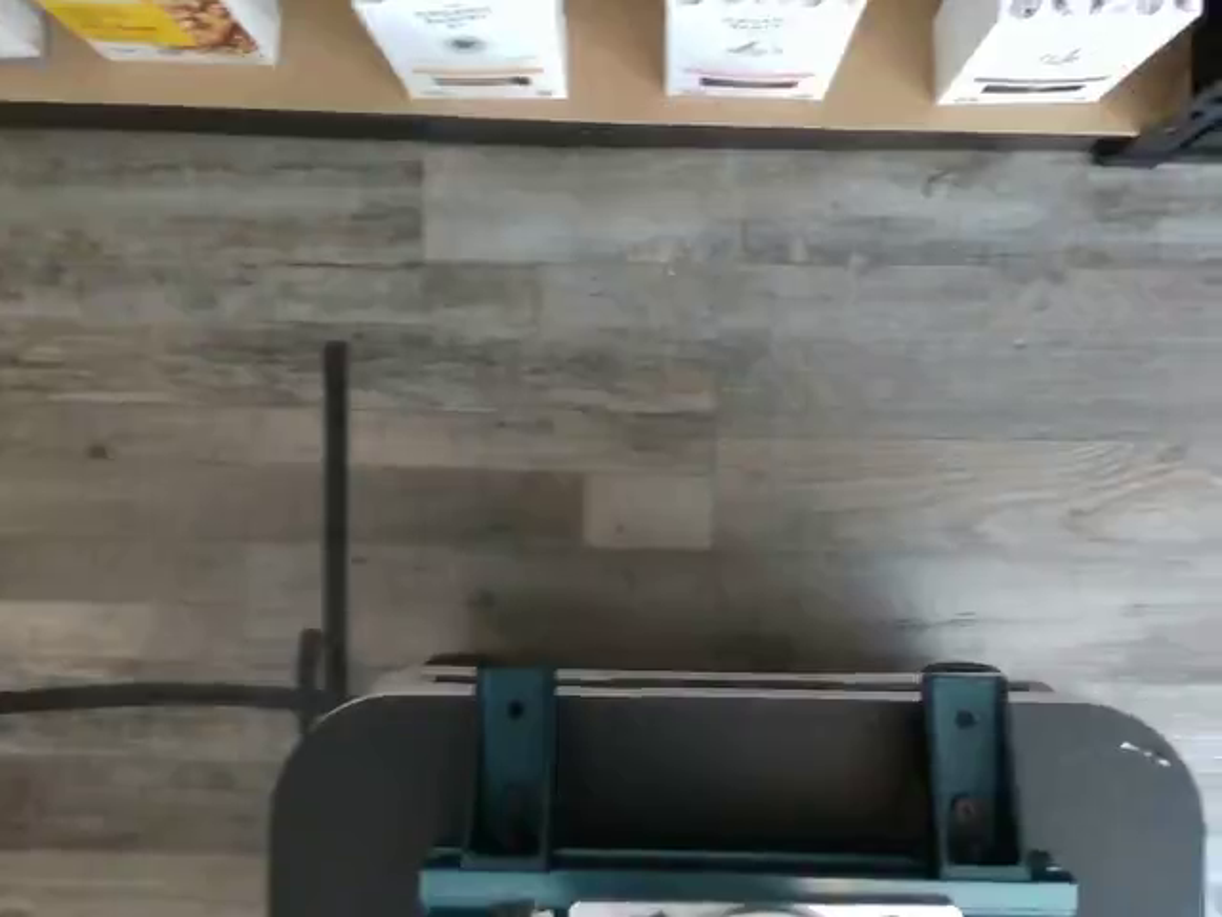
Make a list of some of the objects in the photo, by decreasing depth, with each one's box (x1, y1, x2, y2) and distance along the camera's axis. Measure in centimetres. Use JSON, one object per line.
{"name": "white box", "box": [353, 0, 567, 99], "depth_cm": 78.1}
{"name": "white box", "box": [666, 0, 865, 99], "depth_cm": 77.5}
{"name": "white box", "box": [934, 0, 1201, 105], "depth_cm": 75.7}

